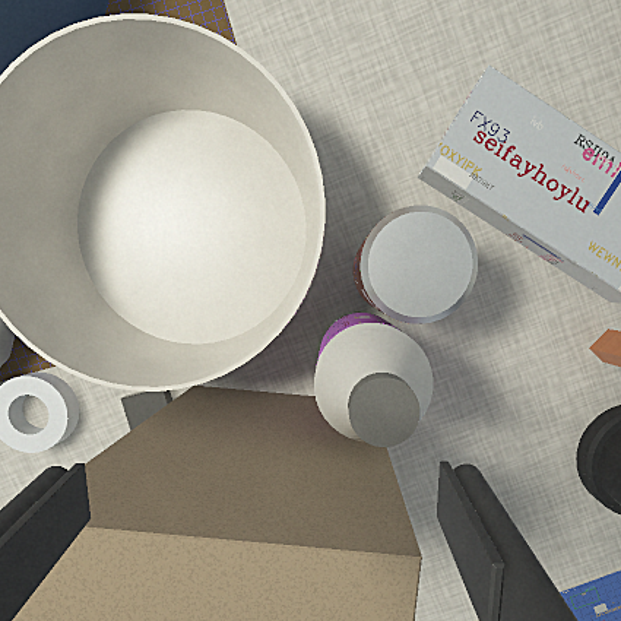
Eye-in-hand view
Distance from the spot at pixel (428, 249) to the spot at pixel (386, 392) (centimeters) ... 10.6cm
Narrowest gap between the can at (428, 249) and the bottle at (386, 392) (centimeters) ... 0.4cm
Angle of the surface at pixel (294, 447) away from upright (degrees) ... 0 degrees
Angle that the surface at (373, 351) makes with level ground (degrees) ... 65 degrees
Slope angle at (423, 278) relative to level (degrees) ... 0 degrees
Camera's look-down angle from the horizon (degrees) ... 86 degrees
